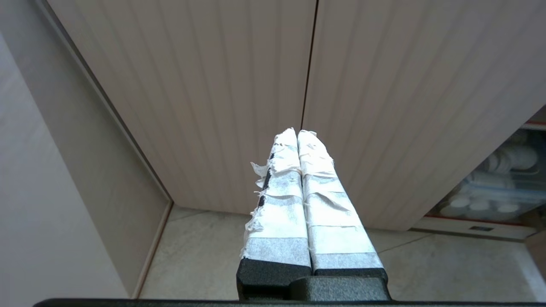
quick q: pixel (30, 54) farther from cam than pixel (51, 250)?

No.

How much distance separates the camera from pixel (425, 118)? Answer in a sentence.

The depth is 541 millimetres.

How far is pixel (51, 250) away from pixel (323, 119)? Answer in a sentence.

That's roughly 607 millimetres.

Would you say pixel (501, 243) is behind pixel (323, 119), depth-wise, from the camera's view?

Yes.

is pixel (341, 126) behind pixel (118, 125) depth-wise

No.

